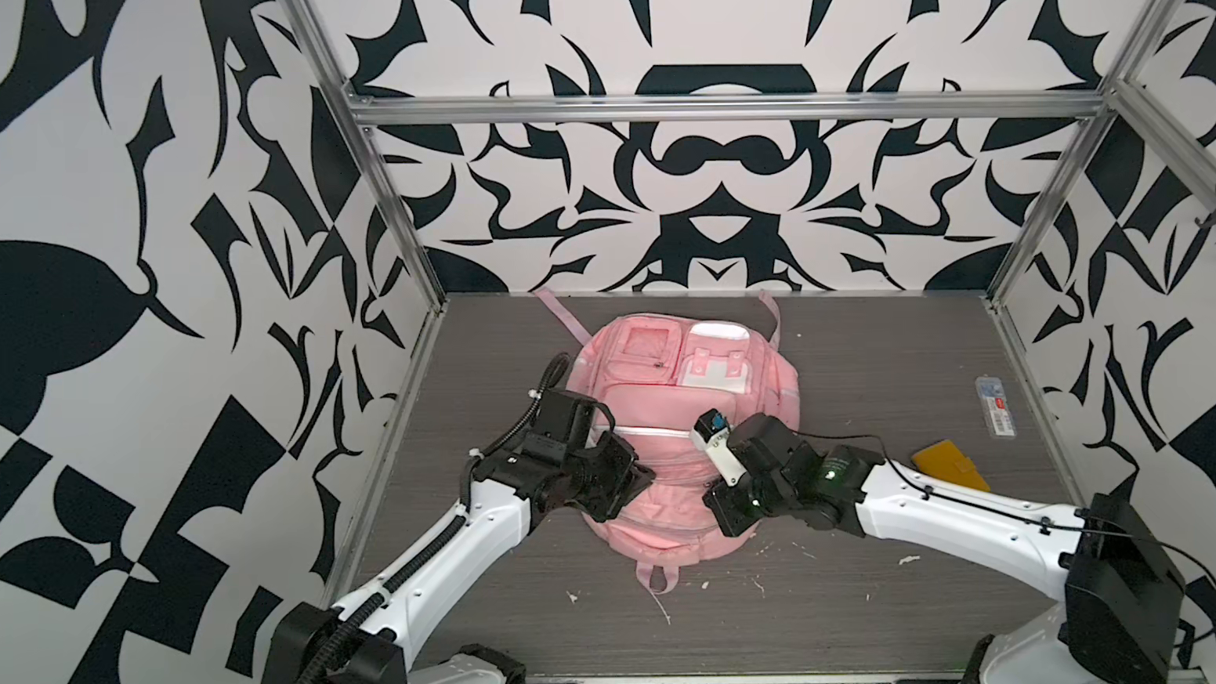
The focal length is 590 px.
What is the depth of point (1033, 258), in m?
1.183
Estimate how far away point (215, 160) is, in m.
0.710
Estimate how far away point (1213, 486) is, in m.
0.767
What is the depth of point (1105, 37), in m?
0.898
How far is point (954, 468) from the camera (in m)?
0.969
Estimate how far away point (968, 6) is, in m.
0.861
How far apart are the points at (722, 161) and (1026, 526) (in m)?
0.789
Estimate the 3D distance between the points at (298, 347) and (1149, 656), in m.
1.031
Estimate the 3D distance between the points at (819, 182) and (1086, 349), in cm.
54.3
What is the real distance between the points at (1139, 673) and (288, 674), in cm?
61.3
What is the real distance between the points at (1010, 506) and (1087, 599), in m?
0.091
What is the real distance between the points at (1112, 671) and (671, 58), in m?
0.914
